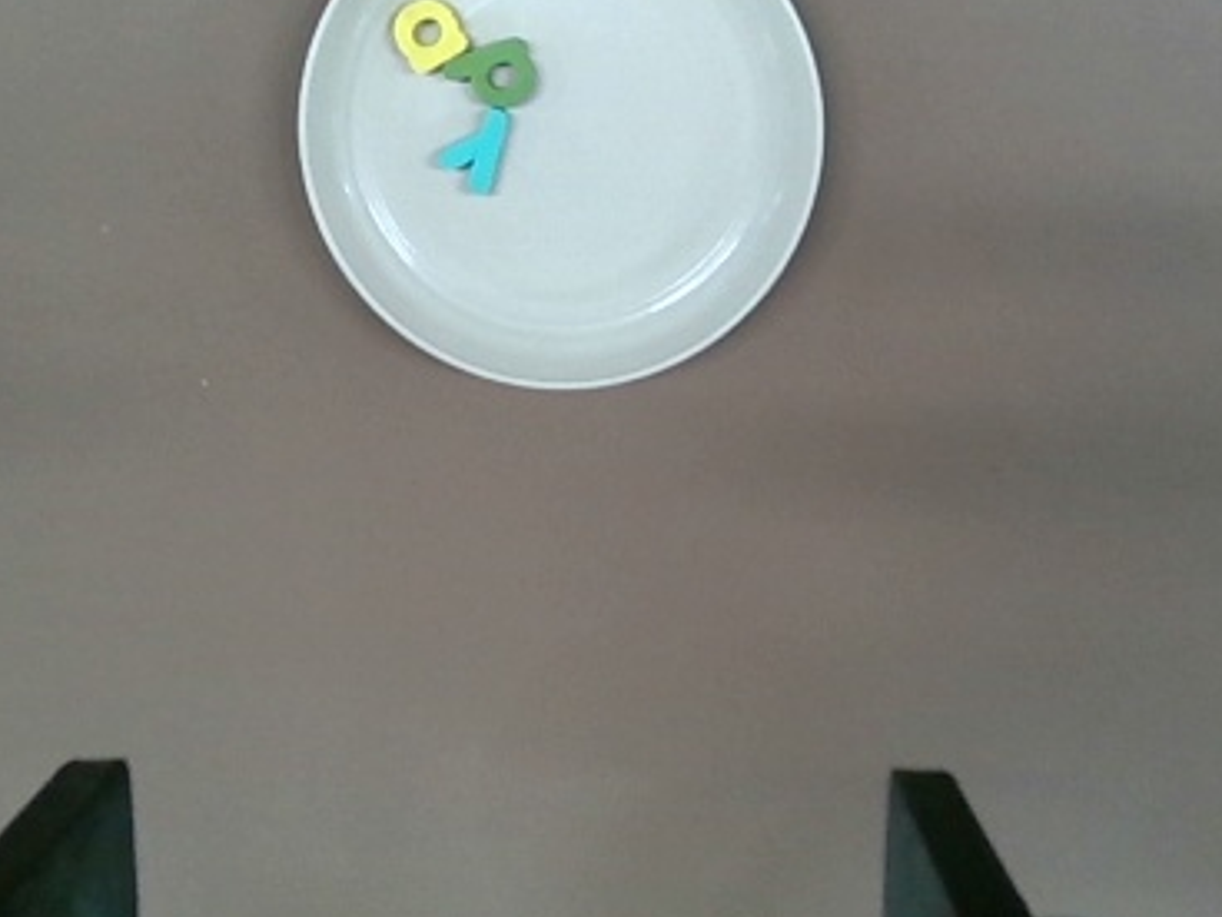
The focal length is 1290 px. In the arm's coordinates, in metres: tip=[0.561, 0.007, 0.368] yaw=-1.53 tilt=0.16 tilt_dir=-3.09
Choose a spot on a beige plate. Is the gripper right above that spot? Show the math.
Beige plate: pixel (632, 264)
Going straight down, the gripper lands at: (568, 228)
Error right in the picture ≈ 0.025 m
Error up in the picture ≈ -0.014 m
Picture right, in the arm's axes = (cos(yaw), sin(yaw)) = (cos(-1.53), sin(-1.53)) = (0.041, -0.999)
Picture up, in the arm's axes = (-sin(yaw), cos(yaw)) = (0.999, 0.041)
Move = error right * picture right + error up * picture up = 0.025 * (0.041, -0.999) + (-0.014) * (0.999, 0.041) = (-0.013, -0.026) m
Goal = tip + move = (0.561, 0.007) + (-0.013, -0.026) = (0.548, -0.019) m
Distance to move = sqrt((-0.013)^2 + (-0.026)^2) = 0.029 m
Lined up (within 0.02 m)? 0.029 >= 0.02, so no
